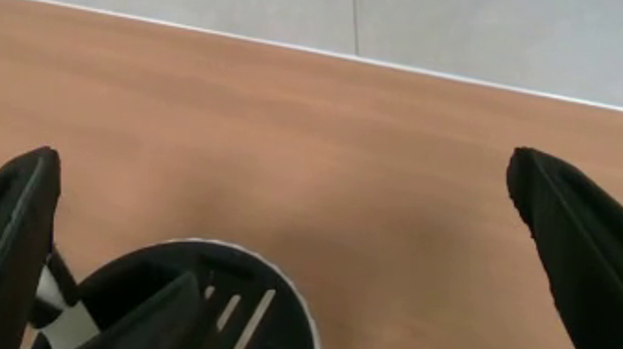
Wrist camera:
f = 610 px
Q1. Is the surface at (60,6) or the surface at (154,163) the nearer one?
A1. The surface at (154,163) is nearer the lens.

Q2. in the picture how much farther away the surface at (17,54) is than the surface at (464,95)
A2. About 8.4 in.

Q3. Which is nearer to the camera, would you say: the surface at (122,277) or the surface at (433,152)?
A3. The surface at (122,277) is closer.

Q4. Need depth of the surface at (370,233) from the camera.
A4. That's 24.1 in.

